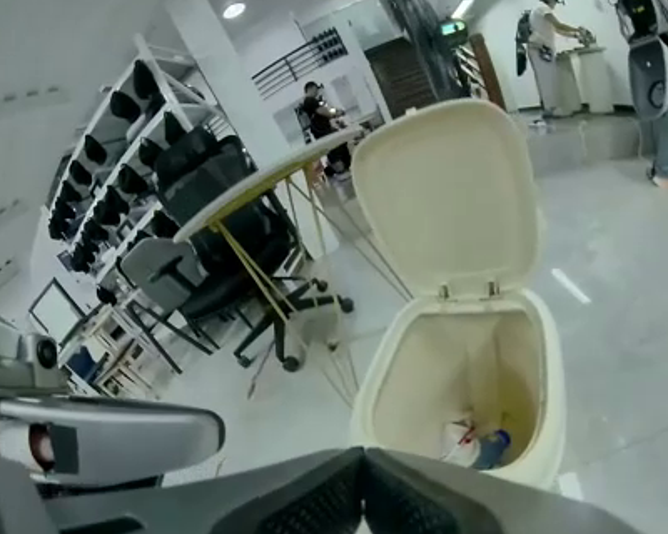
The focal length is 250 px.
Relative to the camera, pixel column 493, row 352 sits at a depth of 33.8 cm.
Seen from the camera, pixel column 580, row 416 lies further off than pixel column 498, row 137 by about 13.4 cm.
Depth comparison of pixel column 418, row 326 and pixel column 187, row 362: the farther is pixel column 187, row 362.
The estimated depth of pixel column 453, row 182 from the camera is 25.6 cm.
Pixel column 473, row 352 sits 36.0 cm from the camera.
The segment joining pixel column 473, row 352 and pixel column 453, row 182 has a length of 27.5 cm.
Measured point to point, pixel column 580, row 416 and pixel column 493, row 352 are 35.8 cm apart.
